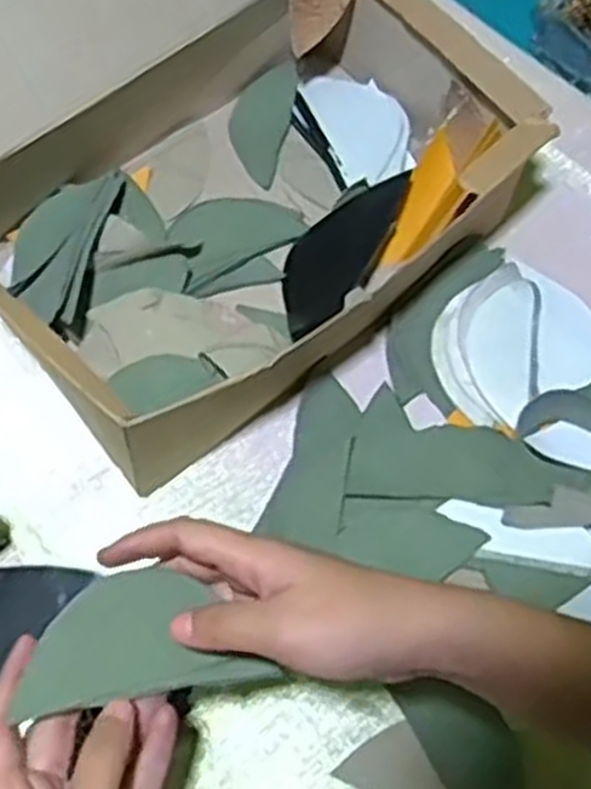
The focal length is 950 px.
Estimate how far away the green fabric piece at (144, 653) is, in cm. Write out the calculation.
Opposite edges: (8, 718), (286, 676)
Actual size ≈ 12.4 cm
Size in pixels = √((286 - 8)² + (718 - 676)²) = 281 px
Distance from the camera = focal length × actual size / size in pixels = 950 × 12.4 / 281 = 41.9 cm
